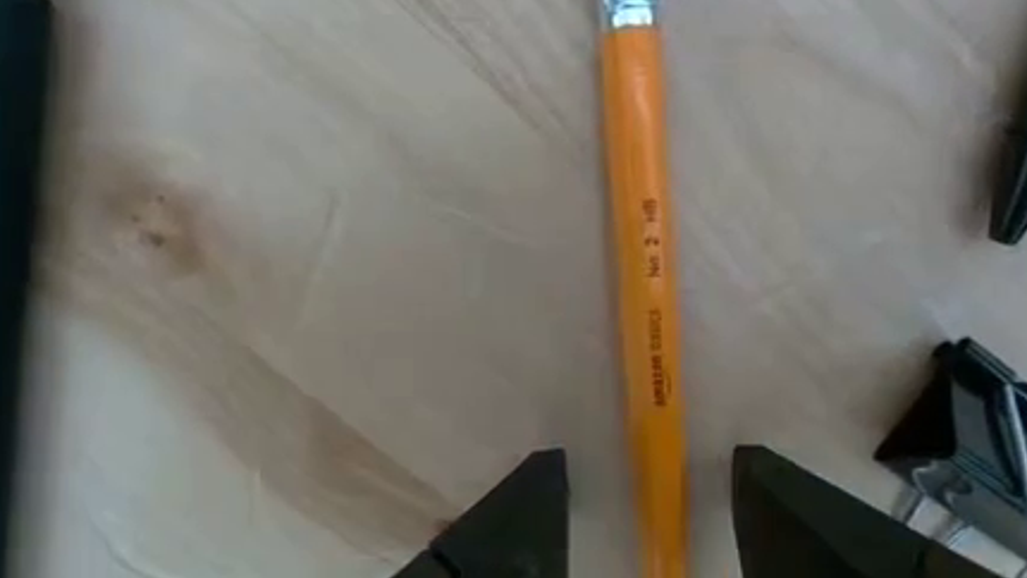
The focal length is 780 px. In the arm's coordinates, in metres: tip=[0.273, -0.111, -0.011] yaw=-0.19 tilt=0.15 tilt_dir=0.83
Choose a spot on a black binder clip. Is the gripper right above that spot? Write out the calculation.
Black binder clip: pixel (1006, 474)
Going straight down, the gripper lands at: (643, 472)
Gap right in the picture ~ 0.046 m
Gap up in the picture ~ 0.003 m
Picture right, in the arm's axes = (cos(yaw), sin(yaw)) = (cos(-0.19), sin(-0.19)) = (0.982, -0.189)
Picture up, in the arm's axes = (-sin(yaw), cos(yaw)) = (0.189, 0.982)
Move = gap right * picture right + gap up * picture up = 0.046 * (0.982, -0.189) + 0.003 * (0.189, 0.982) = (0.046, -0.006) m
Goal = tip + move = (0.273, -0.111) + (0.046, -0.006) = (0.319, -0.117) m
Distance to move = sqrt(0.046**2 + (-0.006)**2) = 0.046 m
Lined up (within 0.02 m)? 0.046 >= 0.02, so no
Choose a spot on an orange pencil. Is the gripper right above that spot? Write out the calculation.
Orange pencil: pixel (643, 330)
Going straight down, the gripper lands at: (643, 472)
Gap right in the picture ~ -0.001 m
Gap up in the picture ~ 0.022 m
Picture right, in the arm's axes = (cos(yaw), sin(yaw)) = (cos(-0.19), sin(-0.19)) = (0.982, -0.189)
Picture up, in the arm's axes = (-sin(yaw), cos(yaw)) = (0.189, 0.982)
Move = gap right * picture right + gap up * picture up = -0.001 * (0.982, -0.189) + 0.022 * (0.189, 0.982) = (0.003, 0.022) m
Goal = tip + move = (0.273, -0.111) + (0.003, 0.022) = (0.276, -0.089) m
Distance to move = sqrt(0.003**2 + 0.022**2) = 0.022 m
Lined up (within 0.02 m)? 0.022 >= 0.02, so no
